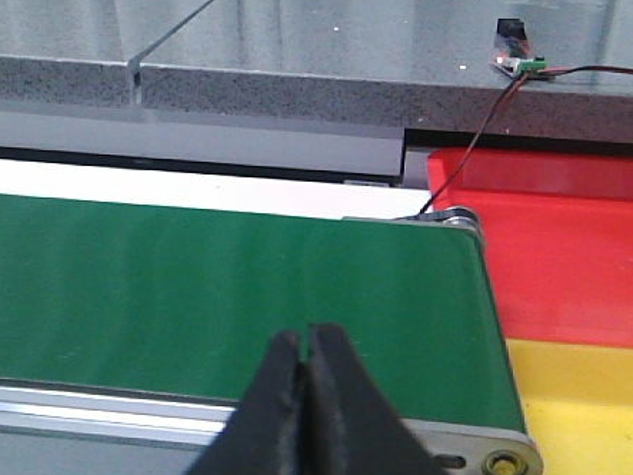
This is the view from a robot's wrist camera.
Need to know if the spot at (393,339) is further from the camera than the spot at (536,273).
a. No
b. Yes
a
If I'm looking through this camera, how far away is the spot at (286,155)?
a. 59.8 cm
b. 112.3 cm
a
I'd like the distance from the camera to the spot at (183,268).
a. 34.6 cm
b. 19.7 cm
a
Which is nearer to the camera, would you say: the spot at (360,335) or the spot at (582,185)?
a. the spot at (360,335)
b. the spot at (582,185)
a
